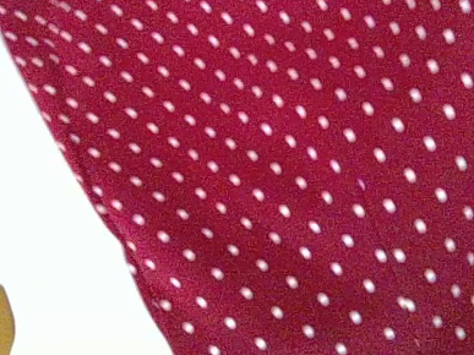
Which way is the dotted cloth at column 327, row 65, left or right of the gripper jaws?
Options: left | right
right
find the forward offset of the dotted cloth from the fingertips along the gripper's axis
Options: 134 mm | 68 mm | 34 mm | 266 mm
134 mm
